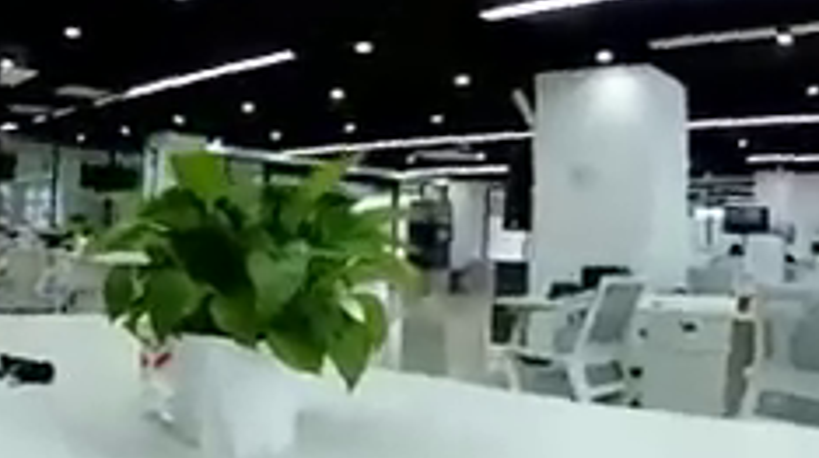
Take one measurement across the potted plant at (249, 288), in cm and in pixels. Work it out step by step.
Real size: about 25.7 cm
Opposite edges: (159, 192), (324, 368)
Size in pixels = sqrt((324 - 159)^2 + (368 - 192)^2) = 241 px
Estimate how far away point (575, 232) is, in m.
5.270
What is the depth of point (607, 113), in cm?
531.8
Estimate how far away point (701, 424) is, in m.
0.924
